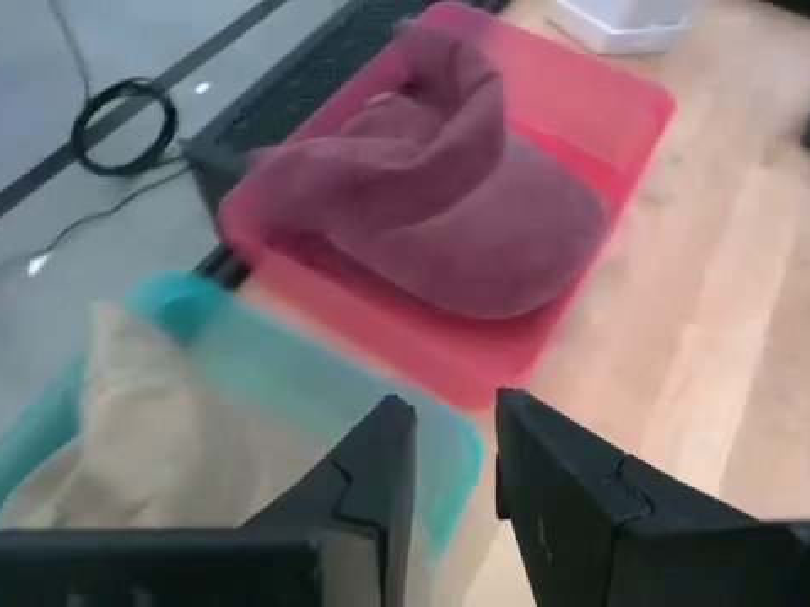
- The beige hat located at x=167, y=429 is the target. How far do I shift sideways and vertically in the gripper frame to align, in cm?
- Shift 10.8 cm to the left and 7.1 cm down.
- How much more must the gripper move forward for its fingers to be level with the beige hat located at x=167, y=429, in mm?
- I'd say 101 mm.
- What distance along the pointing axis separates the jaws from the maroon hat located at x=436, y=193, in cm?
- 20.1 cm ahead.
